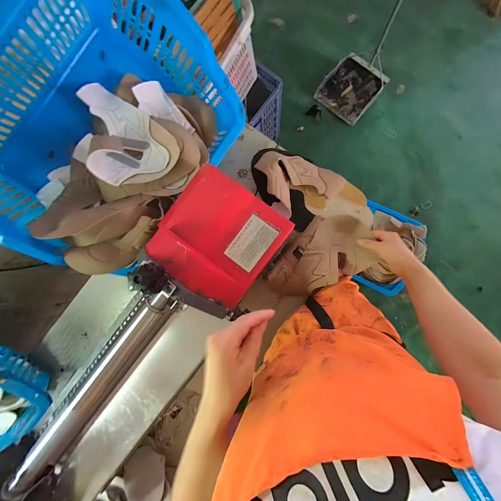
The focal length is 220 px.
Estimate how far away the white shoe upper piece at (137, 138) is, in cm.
49.3
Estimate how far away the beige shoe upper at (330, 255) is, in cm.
53.9
